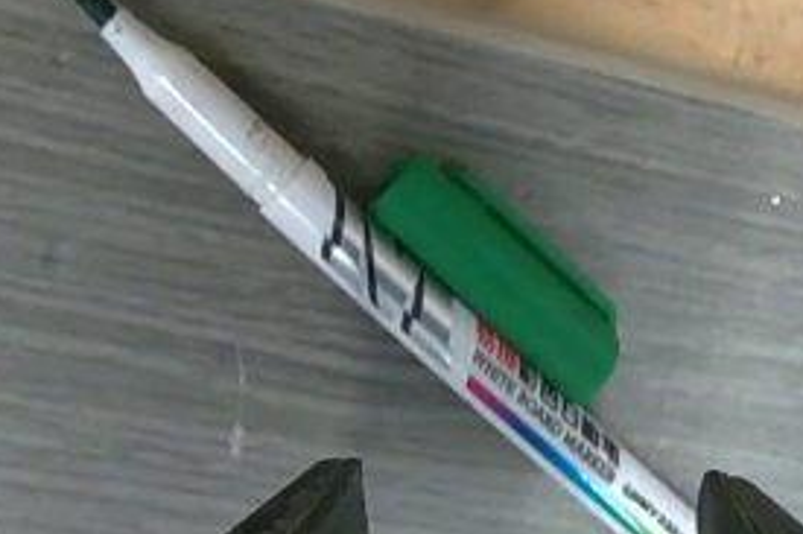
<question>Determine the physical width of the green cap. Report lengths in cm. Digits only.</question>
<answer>1.5</answer>
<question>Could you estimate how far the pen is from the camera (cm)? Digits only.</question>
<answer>15.3</answer>
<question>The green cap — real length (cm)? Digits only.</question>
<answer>4.1</answer>
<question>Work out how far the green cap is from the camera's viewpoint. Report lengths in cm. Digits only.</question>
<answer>15.6</answer>
